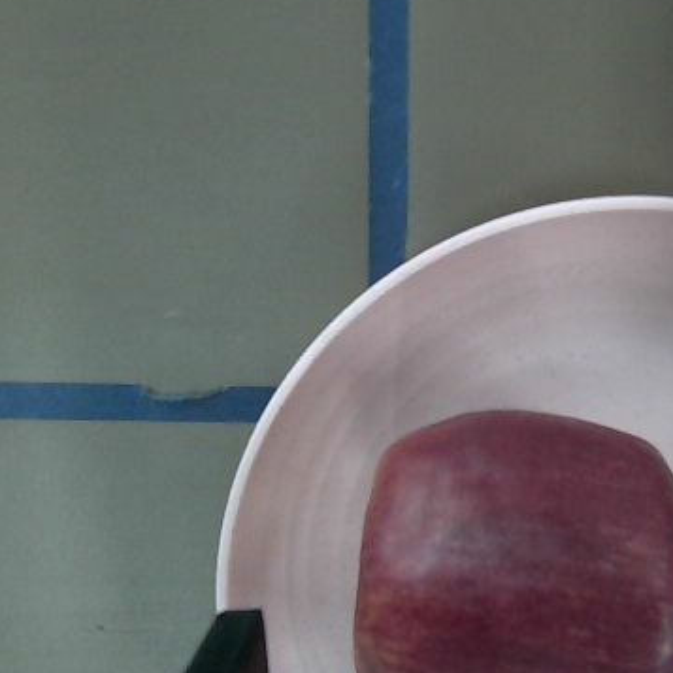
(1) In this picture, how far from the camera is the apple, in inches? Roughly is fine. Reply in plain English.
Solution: The apple sits 6 inches from the camera.
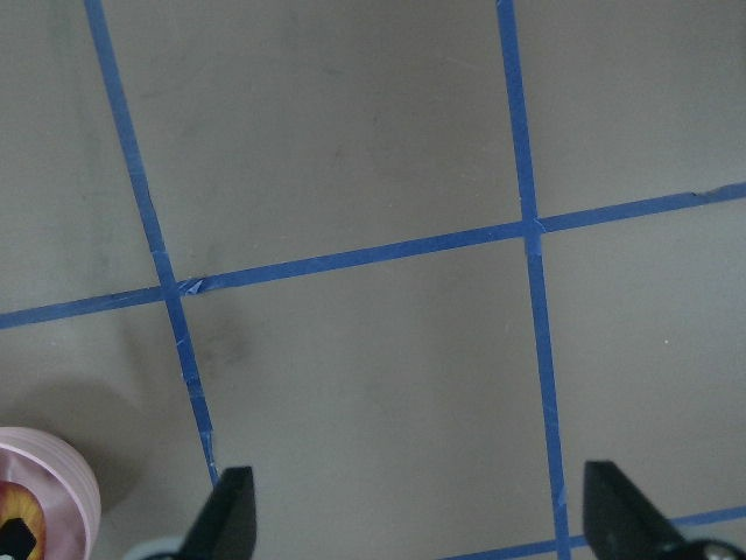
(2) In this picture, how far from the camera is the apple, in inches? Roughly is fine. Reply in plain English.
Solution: The apple sits 12 inches from the camera.
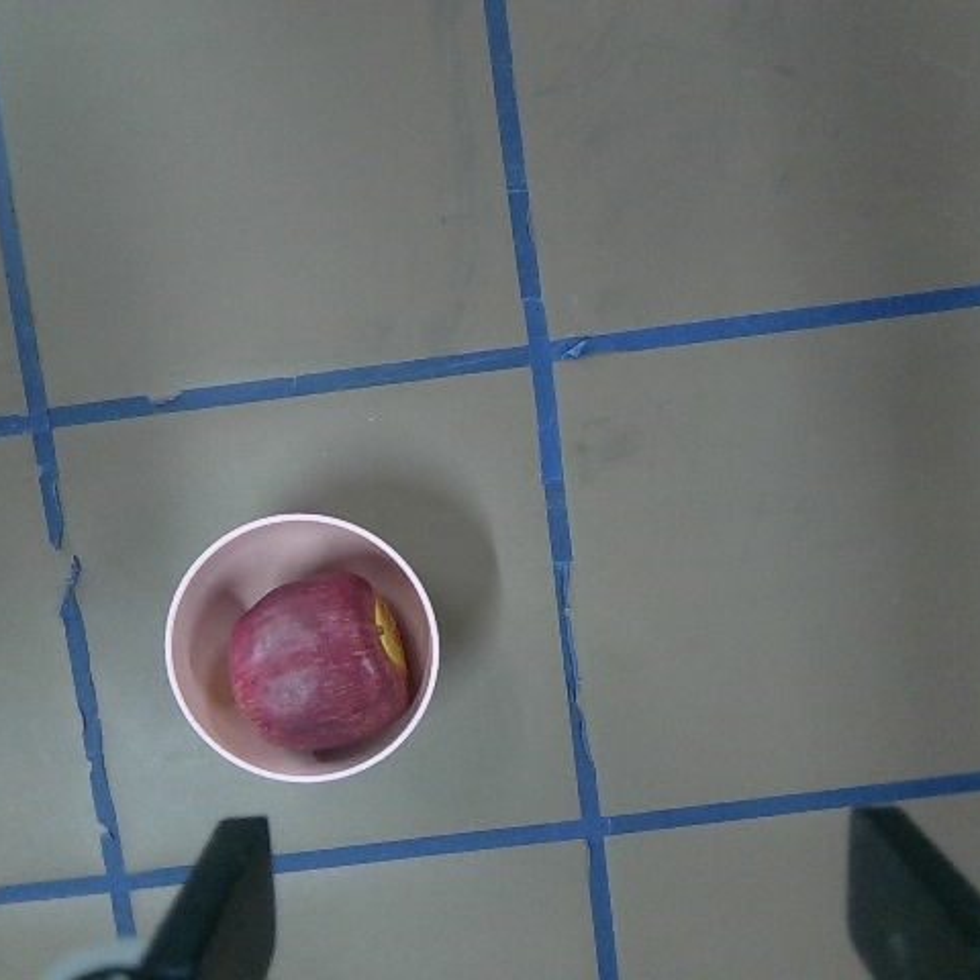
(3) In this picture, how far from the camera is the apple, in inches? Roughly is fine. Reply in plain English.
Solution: The apple sits 16 inches from the camera.
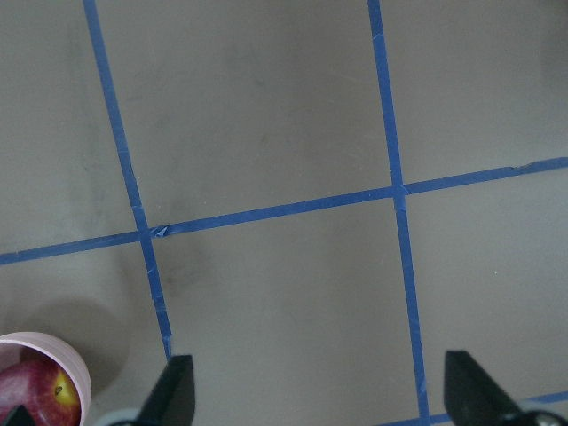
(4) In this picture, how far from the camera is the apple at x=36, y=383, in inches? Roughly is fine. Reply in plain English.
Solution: The apple at x=36, y=383 sits 13 inches from the camera.
